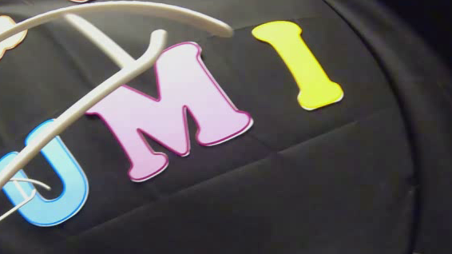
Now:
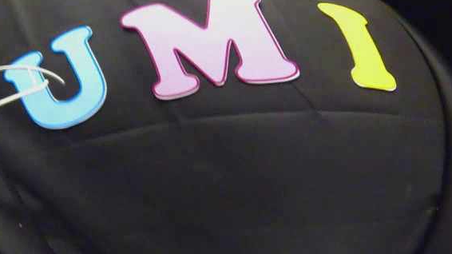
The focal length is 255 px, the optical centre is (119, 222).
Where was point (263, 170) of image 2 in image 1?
[244, 220]
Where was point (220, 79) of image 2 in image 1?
[184, 150]
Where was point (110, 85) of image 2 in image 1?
[89, 176]
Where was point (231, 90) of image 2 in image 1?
[196, 157]
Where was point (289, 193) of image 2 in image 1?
[273, 232]
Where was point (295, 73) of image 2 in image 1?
[248, 122]
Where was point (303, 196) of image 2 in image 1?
[286, 230]
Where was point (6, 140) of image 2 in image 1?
[7, 241]
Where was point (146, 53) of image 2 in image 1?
[113, 138]
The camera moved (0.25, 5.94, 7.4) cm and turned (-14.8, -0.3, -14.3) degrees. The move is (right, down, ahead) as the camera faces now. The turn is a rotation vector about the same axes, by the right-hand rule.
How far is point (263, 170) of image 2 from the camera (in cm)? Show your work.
In image 1: (244, 220)
Lens distortion: too large to triangulate
Depth by eye ≈ 51.8 cm
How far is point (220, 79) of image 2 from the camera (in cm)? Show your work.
In image 1: (184, 150)
Lens distortion: too large to triangulate
Depth by eye ≈ 43.3 cm
